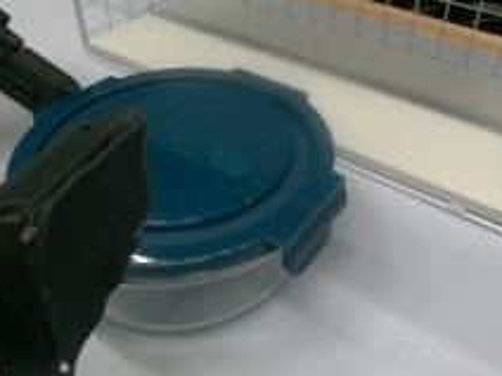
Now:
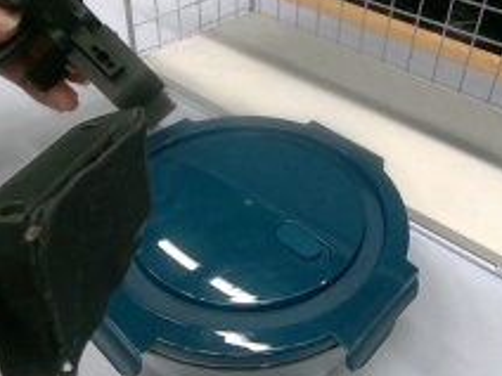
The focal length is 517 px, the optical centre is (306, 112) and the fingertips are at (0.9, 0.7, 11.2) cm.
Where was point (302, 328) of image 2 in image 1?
[237, 236]
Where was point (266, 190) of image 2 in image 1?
[195, 127]
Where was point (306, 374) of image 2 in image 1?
[249, 287]
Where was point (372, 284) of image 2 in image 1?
[302, 195]
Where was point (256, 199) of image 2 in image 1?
[186, 136]
